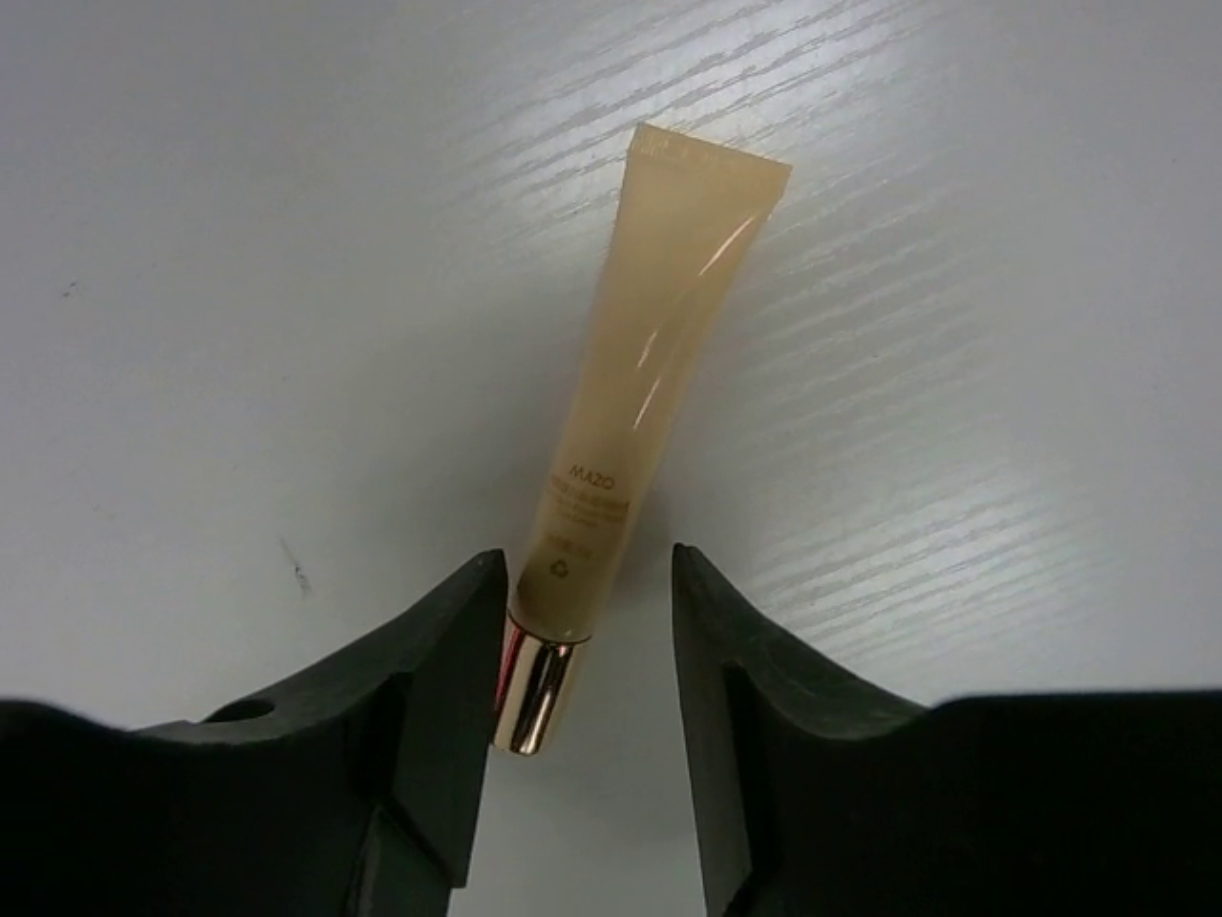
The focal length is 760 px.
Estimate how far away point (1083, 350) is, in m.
0.16
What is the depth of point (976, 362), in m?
0.16
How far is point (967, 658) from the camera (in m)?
0.18
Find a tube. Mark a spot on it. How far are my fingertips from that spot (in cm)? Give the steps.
Where the fingertips would meet: at (588, 561), depth ≈ 14.9 cm
Tube: at (697, 199), depth ≈ 14.4 cm
Ahead = object depth − fingertip depth = 14.4 − 14.9 = -0.5 cm
Right of the fingertips ≈ 2.1 cm
Down from the fingertips ≈ -7.0 cm
Total distance = √(ahead² + right² + down²) = √((-0.5)² + 2.1² + (-7.0)²) = 7.3 cm
